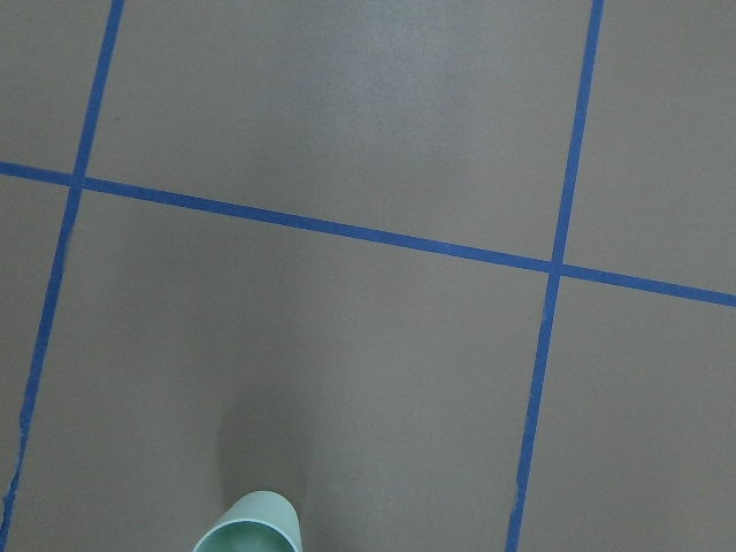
From the viewpoint of this photo, point 292,285 is 17.2 in away.
Straight-line distance, point 710,418 to point 56,316: 21.7 in.
Seen from the camera, point 106,439 lies at a depth of 16.7 in.
The z-distance from the camera to point 274,155 is 17.4 in.
Point 413,520 lies at roughly 17.1 in from the camera.
Looking through the camera, point 710,418 is about 17.8 in away.
The vector from point 292,285 to point 413,520 has a length of 8.5 in.
